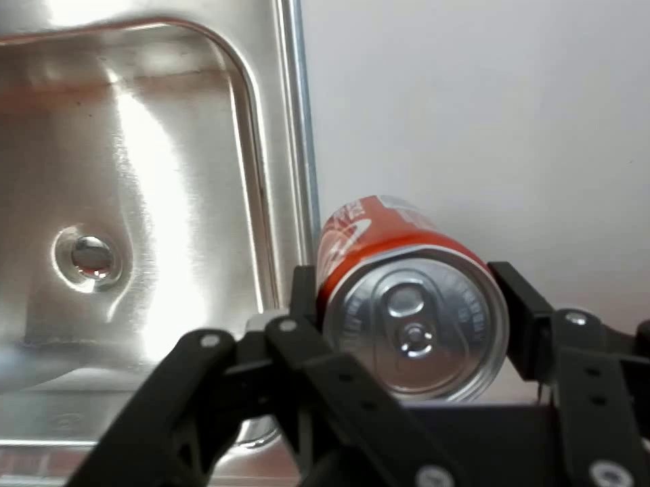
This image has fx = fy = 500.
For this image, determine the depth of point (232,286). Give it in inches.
The camera is 17.1 in from point (232,286).
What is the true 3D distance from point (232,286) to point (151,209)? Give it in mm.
They're about 96 mm apart.
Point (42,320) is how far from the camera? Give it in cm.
Depth: 47.4 cm.
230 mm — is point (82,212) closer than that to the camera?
No.
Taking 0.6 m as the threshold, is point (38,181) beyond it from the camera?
No.
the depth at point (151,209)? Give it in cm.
42.4 cm from the camera.
